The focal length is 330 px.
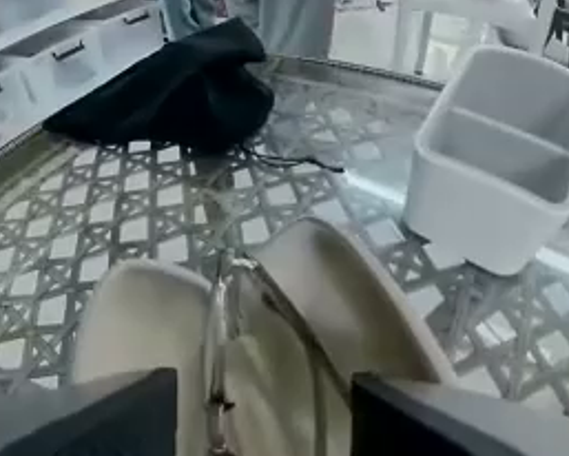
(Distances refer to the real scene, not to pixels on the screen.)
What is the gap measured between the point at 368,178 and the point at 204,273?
0.486ft

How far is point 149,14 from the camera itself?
65.52 inches

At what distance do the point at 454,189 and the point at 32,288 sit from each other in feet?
0.93

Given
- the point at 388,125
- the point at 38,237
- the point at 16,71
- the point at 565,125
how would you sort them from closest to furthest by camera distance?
the point at 565,125 < the point at 38,237 < the point at 388,125 < the point at 16,71

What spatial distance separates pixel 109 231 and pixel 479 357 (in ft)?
0.86

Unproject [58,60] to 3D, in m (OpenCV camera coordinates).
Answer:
(-1.114, -0.823, 1.319)

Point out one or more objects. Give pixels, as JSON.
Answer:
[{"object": "glasses case", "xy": [142, 322]}]

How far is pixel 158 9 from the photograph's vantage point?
170.3 centimetres

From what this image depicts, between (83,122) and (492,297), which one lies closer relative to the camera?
(492,297)

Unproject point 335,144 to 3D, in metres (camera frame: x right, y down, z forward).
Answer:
(0.047, -0.075, 0.293)

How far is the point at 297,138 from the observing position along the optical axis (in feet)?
0.99

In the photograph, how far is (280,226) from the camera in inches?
9.23

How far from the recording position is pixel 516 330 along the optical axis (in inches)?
6.80

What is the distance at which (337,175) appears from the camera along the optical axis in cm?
26.7

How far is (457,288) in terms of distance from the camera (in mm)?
194

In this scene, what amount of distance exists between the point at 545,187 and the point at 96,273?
0.984 ft

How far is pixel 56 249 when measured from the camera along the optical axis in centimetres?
22.6

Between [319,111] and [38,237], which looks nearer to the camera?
[38,237]
